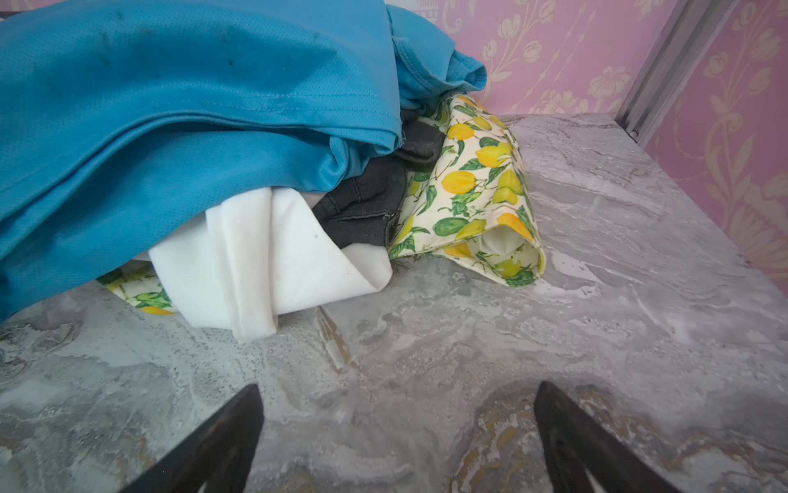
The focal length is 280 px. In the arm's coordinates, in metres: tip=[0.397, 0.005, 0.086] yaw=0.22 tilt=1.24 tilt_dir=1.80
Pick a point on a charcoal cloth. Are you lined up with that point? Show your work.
Charcoal cloth: at (367, 192)
Going straight down, the gripper lands at: (398, 446)
Error right in the image ≈ -0.021 m
Error up in the image ≈ 0.157 m
Image right, in the arm's axes = (cos(yaw), sin(yaw)) = (cos(0.22), sin(0.22)) = (0.976, 0.218)
Image up, in the arm's axes = (-sin(yaw), cos(yaw)) = (-0.218, 0.976)
Move = error right * image right + error up * image up = -0.021 * (0.976, 0.218) + 0.157 * (-0.218, 0.976) = (-0.055, 0.149) m
Target = tip + move = (0.397, 0.005) + (-0.055, 0.149) = (0.342, 0.154) m
Length of the move = sqrt((-0.055)^2 + 0.149^2) = 0.159 m
Lined up (within 0.02 m)? 0.159 >= 0.02, so no
